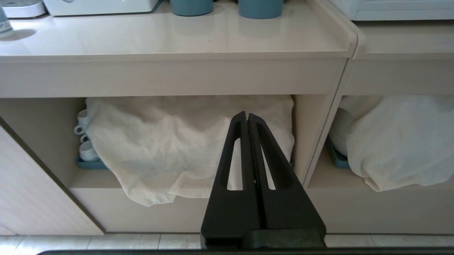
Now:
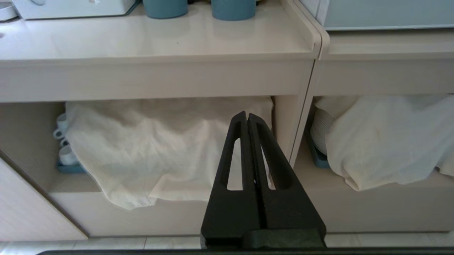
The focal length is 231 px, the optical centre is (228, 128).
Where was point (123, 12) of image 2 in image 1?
[149, 9]
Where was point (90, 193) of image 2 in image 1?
[110, 189]
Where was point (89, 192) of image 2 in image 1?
[109, 188]
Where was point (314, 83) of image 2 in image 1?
[345, 82]
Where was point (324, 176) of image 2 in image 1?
[343, 177]
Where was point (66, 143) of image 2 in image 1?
[86, 139]
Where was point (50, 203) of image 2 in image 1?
[70, 198]
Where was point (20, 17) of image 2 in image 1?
[48, 13]
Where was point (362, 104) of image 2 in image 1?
[387, 104]
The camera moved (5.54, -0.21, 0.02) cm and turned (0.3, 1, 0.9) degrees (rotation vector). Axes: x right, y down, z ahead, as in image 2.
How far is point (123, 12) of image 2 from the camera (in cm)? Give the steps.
In image 1: (149, 9)
Lens distortion: small
With the camera's turn undone = (149, 9) rotated by (-0.3, -1, -0.9) degrees = (143, 11)
Parallax in x = 143 - 123 = 20 px
Pixels from centre = 143 - 228 = -85 px
Depth = (focal length · move right - pixels from centre · move ahead) / parallax = (231 · 5.54 - (-85) · 0.02) / 20 = (1279.74 - (-1.7)) / 20 = 1281.44 / 20 = 64.1 cm
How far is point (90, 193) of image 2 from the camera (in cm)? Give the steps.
In image 1: (110, 189)
Lens distortion: small
With the camera's turn undone = (110, 189) rotated by (-0.3, -1, -0.9) degrees = (106, 193)
Parallax in x = 106 - 90 = 16 px
Pixels from centre = 106 - 228 = -122 px
Depth = (focal length · move right - pixels from centre · move ahead) / parallax = (231 · 5.54 - (-122) · 0.02) / 16 = (1279.74 - (-2.44)) / 16 = 1282.18 / 16 = 80.1 cm
